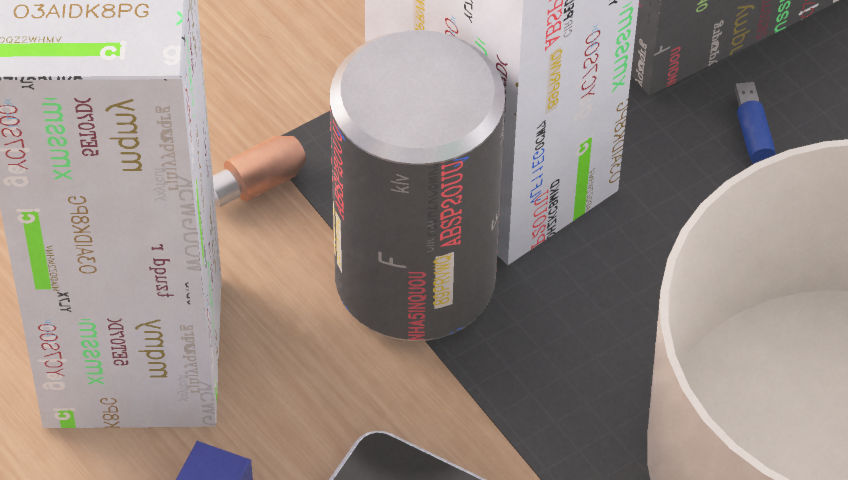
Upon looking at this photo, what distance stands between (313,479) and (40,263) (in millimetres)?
148

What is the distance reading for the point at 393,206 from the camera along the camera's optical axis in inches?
38.83

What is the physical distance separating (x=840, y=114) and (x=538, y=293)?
0.165 m

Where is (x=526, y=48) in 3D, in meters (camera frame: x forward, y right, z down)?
(0.978, 0.038, -0.072)

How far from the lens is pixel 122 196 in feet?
3.007

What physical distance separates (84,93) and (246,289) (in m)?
0.219

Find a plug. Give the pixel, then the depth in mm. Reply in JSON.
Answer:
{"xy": [258, 169], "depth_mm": 1090}

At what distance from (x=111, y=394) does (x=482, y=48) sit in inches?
7.74

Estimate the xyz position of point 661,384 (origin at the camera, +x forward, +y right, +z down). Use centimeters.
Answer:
(96.3, 8.7, 5.3)

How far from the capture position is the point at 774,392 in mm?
1041

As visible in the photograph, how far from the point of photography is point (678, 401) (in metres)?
0.941

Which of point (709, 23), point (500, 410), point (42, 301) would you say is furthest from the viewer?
point (709, 23)

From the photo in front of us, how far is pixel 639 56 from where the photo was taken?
1130 mm

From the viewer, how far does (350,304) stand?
1.057 metres

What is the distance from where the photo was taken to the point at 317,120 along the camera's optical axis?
1.130m

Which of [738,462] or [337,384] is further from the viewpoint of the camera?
[337,384]

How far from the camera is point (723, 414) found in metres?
1.035

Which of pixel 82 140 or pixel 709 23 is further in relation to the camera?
pixel 709 23
